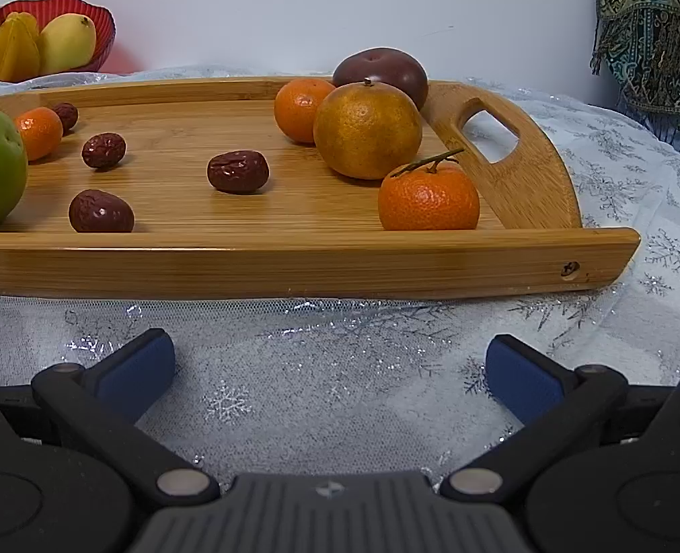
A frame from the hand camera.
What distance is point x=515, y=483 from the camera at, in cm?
6.0 cm.
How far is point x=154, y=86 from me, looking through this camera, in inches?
13.7 in.
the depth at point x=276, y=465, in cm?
12.4 cm.
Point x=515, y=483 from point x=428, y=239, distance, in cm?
10.8 cm.
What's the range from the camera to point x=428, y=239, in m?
0.161 m.
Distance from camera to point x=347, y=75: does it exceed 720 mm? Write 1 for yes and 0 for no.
0
